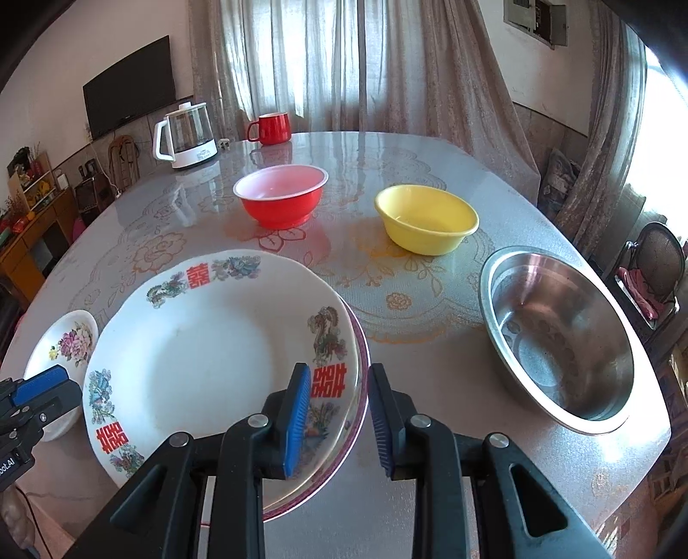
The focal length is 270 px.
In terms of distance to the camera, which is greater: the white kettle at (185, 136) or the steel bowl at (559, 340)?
white kettle
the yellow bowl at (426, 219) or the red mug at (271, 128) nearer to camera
yellow bowl
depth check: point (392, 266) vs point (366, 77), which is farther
point (366, 77)
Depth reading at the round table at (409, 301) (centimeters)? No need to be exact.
22
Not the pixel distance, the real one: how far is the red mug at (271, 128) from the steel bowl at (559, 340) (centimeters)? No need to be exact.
73
